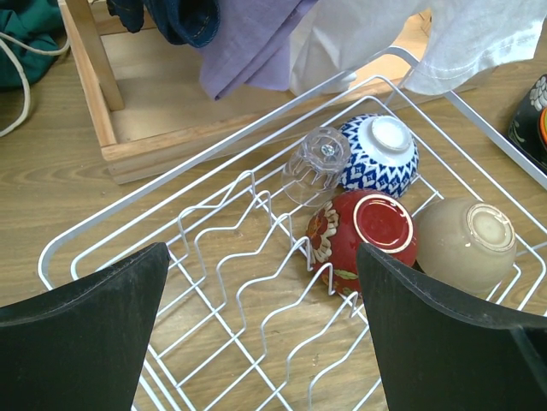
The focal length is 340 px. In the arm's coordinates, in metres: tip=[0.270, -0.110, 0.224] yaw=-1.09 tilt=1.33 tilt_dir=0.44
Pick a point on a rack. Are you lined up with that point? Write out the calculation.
Rack: at (251, 333)
Spot straight below the gripper: (231, 318)
Gap right in the image: about 0.021 m
Gap up in the image: about -0.013 m
Image right, in the arm's axes = (cos(yaw), sin(yaw)) = (cos(-1.09), sin(-1.09)) = (0.462, -0.887)
Image up, in the arm's axes = (-sin(yaw), cos(yaw)) = (0.887, 0.462)
Move = gap right * image right + gap up * image up = 0.021 * (0.462, -0.887) + (-0.013) * (0.887, 0.462) = (-0.002, -0.025) m
New position = tip + move = (0.270, -0.110) + (-0.002, -0.025) = (0.268, -0.135) m
Distance to move = sqrt((-0.002)^2 + (-0.025)^2) = 0.025 m
Lined up (within 0.02 m)? 0.025 >= 0.02, so no
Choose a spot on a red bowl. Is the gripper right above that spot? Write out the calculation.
Red bowl: at (360, 216)
Spot straight below the gripper: (231, 318)
Gap right in the image: about 0.108 m
Gap up in the image: about 0.081 m
Image right, in the arm's axes = (cos(yaw), sin(yaw)) = (cos(-1.09), sin(-1.09)) = (0.462, -0.887)
Image up, in the arm's axes = (-sin(yaw), cos(yaw)) = (0.887, 0.462)
Move = gap right * image right + gap up * image up = 0.108 * (0.462, -0.887) + 0.081 * (0.887, 0.462) = (0.122, -0.058) m
New position = tip + move = (0.270, -0.110) + (0.122, -0.058) = (0.392, -0.168) m
Distance to move = sqrt(0.122^2 + (-0.058)^2) = 0.135 m
Lined up (within 0.02 m)? 0.135 >= 0.02, so no
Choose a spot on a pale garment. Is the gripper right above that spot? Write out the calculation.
Pale garment: at (477, 36)
Spot straight below the gripper: (231, 318)
Gap right in the image: about 0.136 m
Gap up in the image: about 0.148 m
Image right, in the arm's axes = (cos(yaw), sin(yaw)) = (cos(-1.09), sin(-1.09)) = (0.462, -0.887)
Image up, in the arm's axes = (-sin(yaw), cos(yaw)) = (0.887, 0.462)
Move = gap right * image right + gap up * image up = 0.136 * (0.462, -0.887) + 0.148 * (0.887, 0.462) = (0.194, -0.052) m
New position = tip + move = (0.270, -0.110) + (0.194, -0.052) = (0.464, -0.162) m
Distance to move = sqrt(0.194^2 + (-0.052)^2) = 0.201 m
Lined up (within 0.02 m)? 0.201 >= 0.02, so no
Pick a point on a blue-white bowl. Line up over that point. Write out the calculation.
Blue-white bowl: at (382, 164)
Spot straight below the gripper: (231, 318)
Gap right in the image: about 0.150 m
Gap up in the image: about 0.156 m
Image right, in the arm's axes = (cos(yaw), sin(yaw)) = (cos(-1.09), sin(-1.09)) = (0.462, -0.887)
Image up, in the arm's axes = (-sin(yaw), cos(yaw)) = (0.887, 0.462)
Move = gap right * image right + gap up * image up = 0.150 * (0.462, -0.887) + 0.156 * (0.887, 0.462) = (0.208, -0.061) m
New position = tip + move = (0.270, -0.110) + (0.208, -0.061) = (0.478, -0.171) m
Distance to move = sqrt(0.208^2 + (-0.061)^2) = 0.217 m
Already lined up (within 0.02 m)? 0.217 >= 0.02, so no
